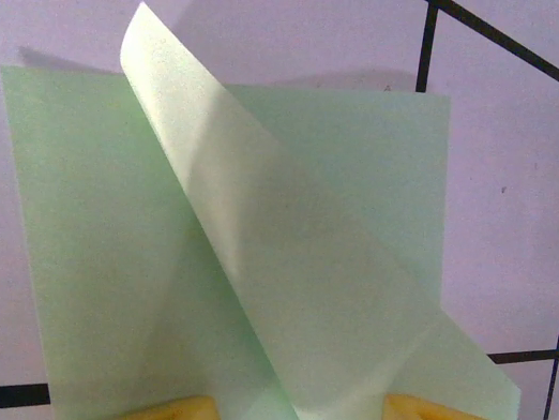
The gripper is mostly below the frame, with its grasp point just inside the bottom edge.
how far is the paper plane located at column 268, row 245 in front of gripper along the direction its pointing
Give it in centimeters. Tell me briefly.
Roughly 1.5 centimeters ahead of the tips.
Need to align with the paper plane located at column 268, row 245: what's my horizontal and vertical correction, in centimeters? Tell me briefly.
Jog 0.6 centimeters to the left and 3.4 centimeters up.
